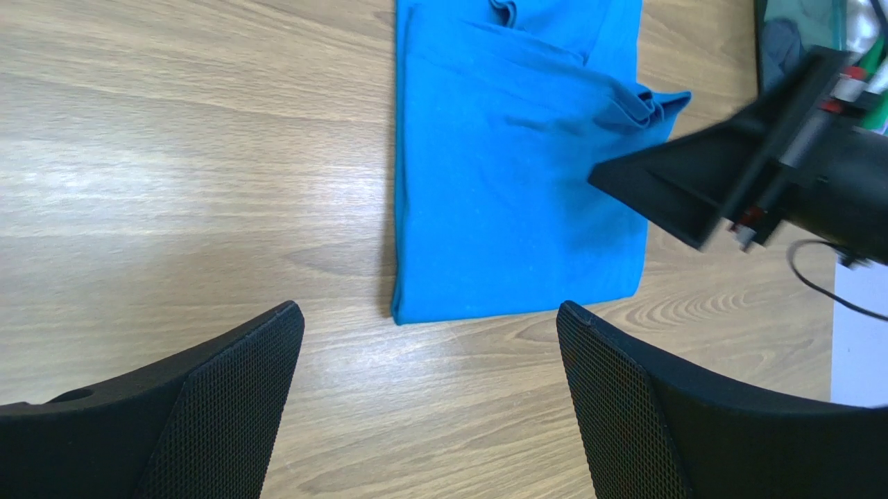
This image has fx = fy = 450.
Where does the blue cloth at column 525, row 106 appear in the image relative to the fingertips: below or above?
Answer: above
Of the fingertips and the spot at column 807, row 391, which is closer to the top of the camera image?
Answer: the fingertips
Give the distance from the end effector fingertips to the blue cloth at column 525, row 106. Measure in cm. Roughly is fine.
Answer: 23
